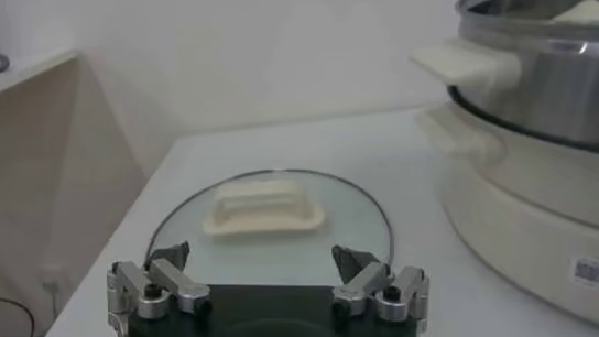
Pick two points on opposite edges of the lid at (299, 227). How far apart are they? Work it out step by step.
Physical size ~ 28.7 cm
Edge pixels: (159, 227), (389, 227)
Size in the image = 389 - 159 = 230 px
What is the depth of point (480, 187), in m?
0.31
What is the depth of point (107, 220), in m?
0.91
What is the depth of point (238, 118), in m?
0.72
